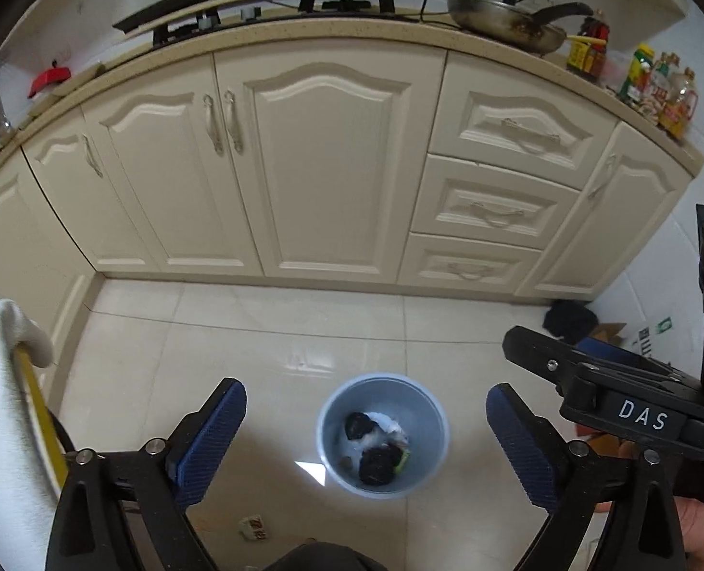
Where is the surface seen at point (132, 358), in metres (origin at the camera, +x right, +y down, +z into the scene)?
(-0.694, 0.216, 0.769)

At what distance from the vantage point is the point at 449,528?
516mm

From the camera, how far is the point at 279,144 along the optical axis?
0.50 meters

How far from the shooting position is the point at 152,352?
78.6 centimetres

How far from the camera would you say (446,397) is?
0.73 metres

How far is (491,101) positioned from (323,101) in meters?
0.27

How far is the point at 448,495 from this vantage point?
568mm

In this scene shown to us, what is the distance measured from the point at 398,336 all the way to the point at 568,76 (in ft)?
2.49

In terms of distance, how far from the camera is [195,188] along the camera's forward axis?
1.922 feet

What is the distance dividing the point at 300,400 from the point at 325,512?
28.7 cm

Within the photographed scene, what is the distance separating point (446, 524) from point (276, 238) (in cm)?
78.4

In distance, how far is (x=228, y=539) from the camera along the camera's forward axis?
0.48 metres

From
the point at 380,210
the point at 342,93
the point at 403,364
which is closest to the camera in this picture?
the point at 342,93

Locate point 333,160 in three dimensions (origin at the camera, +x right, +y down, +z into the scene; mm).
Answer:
(-36, -225, 523)

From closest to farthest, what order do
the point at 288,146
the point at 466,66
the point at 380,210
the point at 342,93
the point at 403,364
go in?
the point at 466,66 → the point at 342,93 → the point at 288,146 → the point at 380,210 → the point at 403,364

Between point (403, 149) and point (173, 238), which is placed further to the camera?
point (173, 238)

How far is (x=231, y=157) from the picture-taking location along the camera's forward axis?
0.53m

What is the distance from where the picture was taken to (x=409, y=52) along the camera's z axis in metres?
0.34

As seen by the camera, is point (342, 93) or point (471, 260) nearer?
point (342, 93)

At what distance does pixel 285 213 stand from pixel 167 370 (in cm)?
57.1

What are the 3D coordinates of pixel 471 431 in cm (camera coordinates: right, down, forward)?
(29.7, 36.7, 67.0)

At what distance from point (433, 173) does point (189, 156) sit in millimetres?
475

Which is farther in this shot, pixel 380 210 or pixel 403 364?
pixel 403 364
